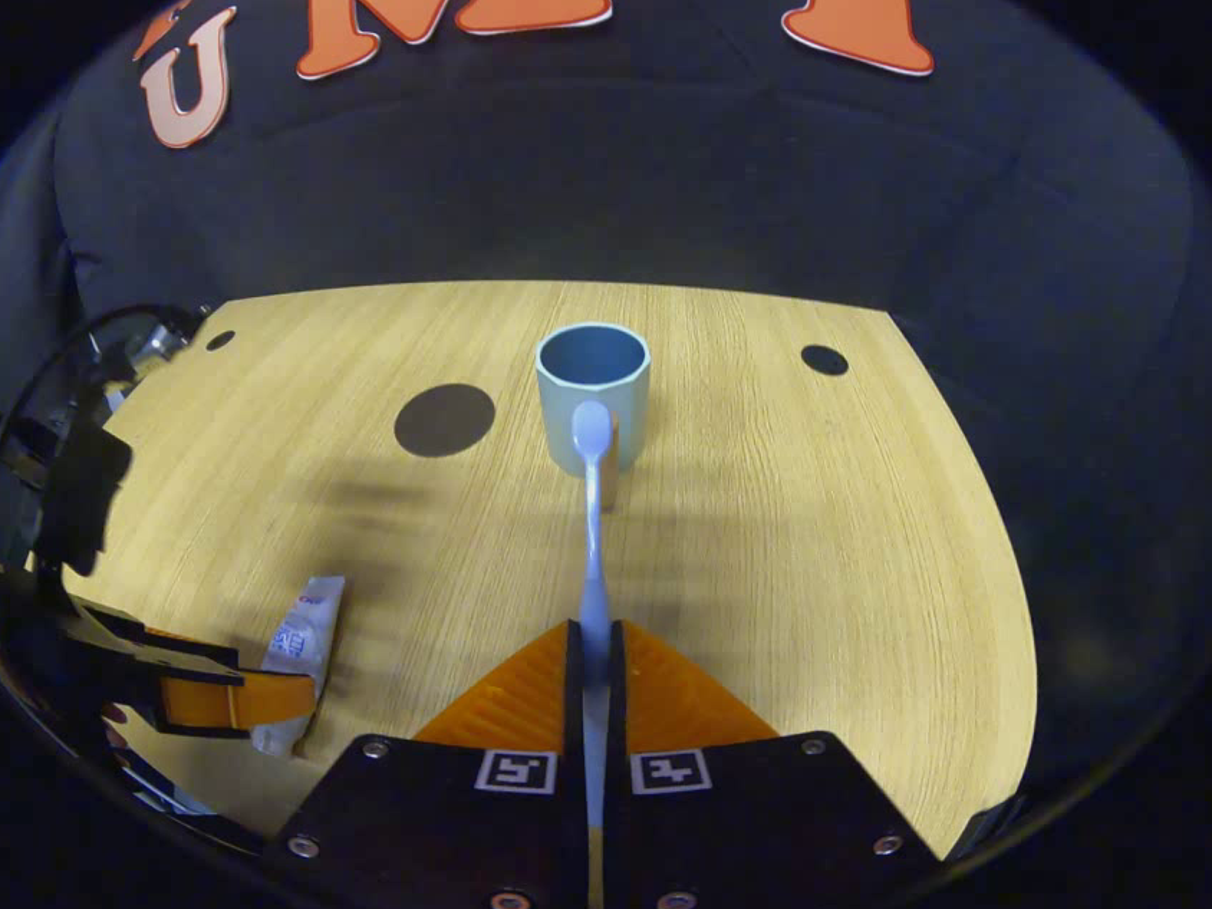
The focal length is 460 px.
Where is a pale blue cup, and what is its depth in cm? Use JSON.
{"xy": [593, 355], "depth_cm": 33.5}
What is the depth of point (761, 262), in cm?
46.9
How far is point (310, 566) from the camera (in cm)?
28.5
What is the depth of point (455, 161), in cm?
39.6
